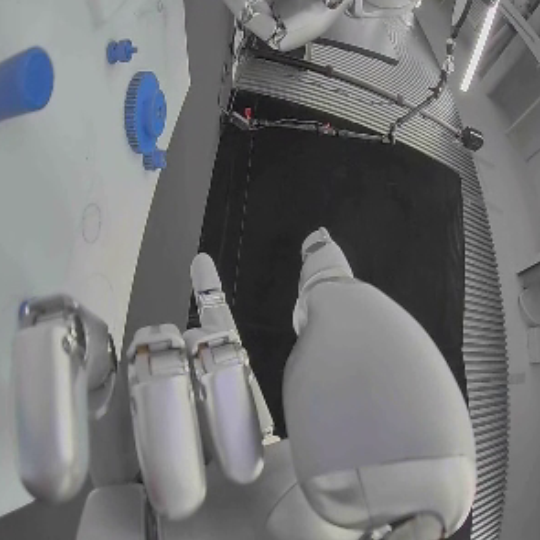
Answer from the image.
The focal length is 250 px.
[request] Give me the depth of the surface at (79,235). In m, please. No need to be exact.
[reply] Roughly 0.14 m from the viewpoint.
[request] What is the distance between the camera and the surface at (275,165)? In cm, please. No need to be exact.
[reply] Somewhere near 101 cm.
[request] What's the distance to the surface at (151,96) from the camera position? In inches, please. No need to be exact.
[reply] 7 in.
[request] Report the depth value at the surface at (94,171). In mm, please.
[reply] Around 147 mm.
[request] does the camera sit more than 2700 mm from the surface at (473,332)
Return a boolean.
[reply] false
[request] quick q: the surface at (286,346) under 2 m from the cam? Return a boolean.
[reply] true
